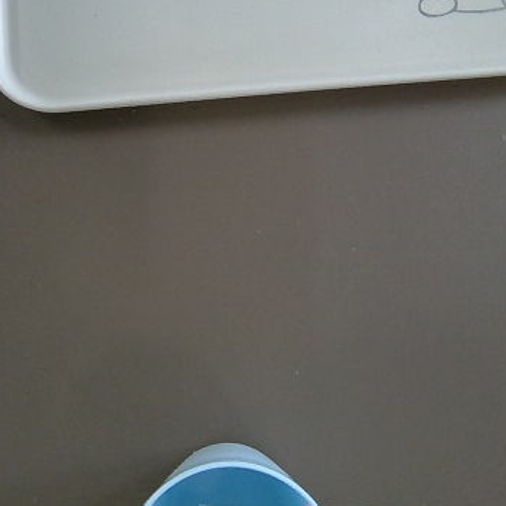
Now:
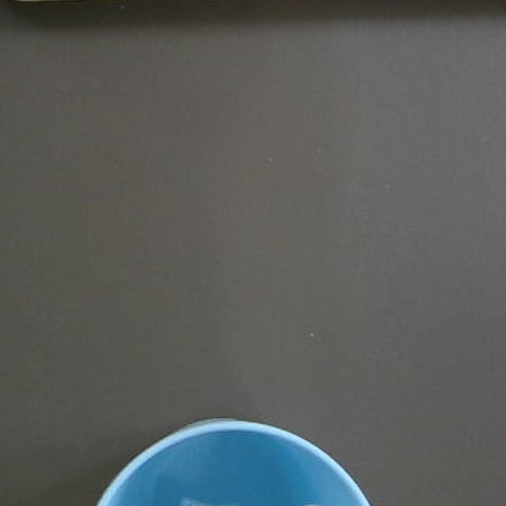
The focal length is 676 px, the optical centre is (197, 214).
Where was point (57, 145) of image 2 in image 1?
[88, 228]
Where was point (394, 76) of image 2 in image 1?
[357, 158]
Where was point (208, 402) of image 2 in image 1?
[216, 429]
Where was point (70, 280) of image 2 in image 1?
[104, 336]
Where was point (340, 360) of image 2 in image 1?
[319, 392]
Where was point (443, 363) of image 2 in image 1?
[402, 391]
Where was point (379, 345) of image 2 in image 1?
[350, 379]
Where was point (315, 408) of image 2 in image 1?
[301, 431]
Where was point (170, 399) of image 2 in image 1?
[186, 428]
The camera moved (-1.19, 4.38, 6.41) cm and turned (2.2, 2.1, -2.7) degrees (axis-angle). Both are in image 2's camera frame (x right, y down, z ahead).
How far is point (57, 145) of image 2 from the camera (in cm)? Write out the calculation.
Match in image 1: (88, 228)
Lens distortion: small
With the camera's turn undone = (88, 228) rotated by (-2.2, -2.1, 2.7) degrees = (61, 248)
Disparity in y = 248 - 145 = 103 px
Pixels from centre = 248 - 214 = 34 px
Depth = (focal length × move down - pixels from centre × move ahead) / disparity = (676 × 4.38 - 34 × 6.41) / 103 = (2960.88 - 217.94) / 103 = 2742.94 / 103 = 26.6 cm
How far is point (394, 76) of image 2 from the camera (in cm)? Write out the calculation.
Match in image 1: (357, 158)
Lens distortion: small
With the camera's turn undone = (357, 158) rotated by (-2.2, -2.1, 2.7) degrees = (333, 191)
Disparity in y = 191 - 76 = 115 px
Pixels from centre = 191 - 214 = -23 px
Depth = (focal length × move down - pixels from centre × move ahead) / disparity = (676 × 4.38 - (-23) × 6.41) / 115 = (2960.88 - (-147.43)) / 115 = 3108.31 / 115 = 27.0 cm
